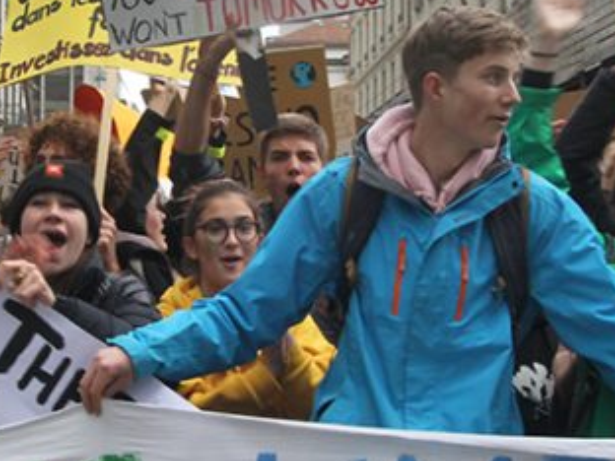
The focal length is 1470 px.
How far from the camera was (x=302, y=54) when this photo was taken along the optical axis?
7350 millimetres

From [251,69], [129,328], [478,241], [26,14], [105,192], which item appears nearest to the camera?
[478,241]

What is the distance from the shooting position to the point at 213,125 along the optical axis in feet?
23.8

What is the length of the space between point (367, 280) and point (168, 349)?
418mm

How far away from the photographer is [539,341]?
11.1ft

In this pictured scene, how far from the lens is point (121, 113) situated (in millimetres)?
7588

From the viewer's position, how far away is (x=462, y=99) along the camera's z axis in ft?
9.60

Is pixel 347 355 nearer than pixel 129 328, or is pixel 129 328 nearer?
pixel 347 355

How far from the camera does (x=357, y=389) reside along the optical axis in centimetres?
300

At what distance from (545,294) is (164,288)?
232 cm

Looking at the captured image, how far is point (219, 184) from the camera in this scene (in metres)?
4.00

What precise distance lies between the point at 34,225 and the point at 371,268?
3.88 ft

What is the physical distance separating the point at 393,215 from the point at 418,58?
33cm

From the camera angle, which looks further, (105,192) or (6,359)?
(105,192)

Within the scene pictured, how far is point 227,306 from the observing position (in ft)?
9.77

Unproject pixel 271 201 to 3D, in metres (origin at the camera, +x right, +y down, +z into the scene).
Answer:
(-0.12, -0.10, 4.93)

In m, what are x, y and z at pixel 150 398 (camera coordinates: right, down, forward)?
(-0.32, 0.35, 3.00)

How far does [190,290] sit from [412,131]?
1169 mm

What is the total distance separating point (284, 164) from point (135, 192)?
126 centimetres

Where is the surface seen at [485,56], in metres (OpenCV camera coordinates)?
(0.35, -0.34, 2.93)

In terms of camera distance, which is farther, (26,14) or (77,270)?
(26,14)

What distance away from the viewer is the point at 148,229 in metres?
5.65

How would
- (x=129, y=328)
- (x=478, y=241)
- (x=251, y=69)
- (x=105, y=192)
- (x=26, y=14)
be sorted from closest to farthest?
(x=478, y=241) < (x=129, y=328) < (x=251, y=69) < (x=105, y=192) < (x=26, y=14)
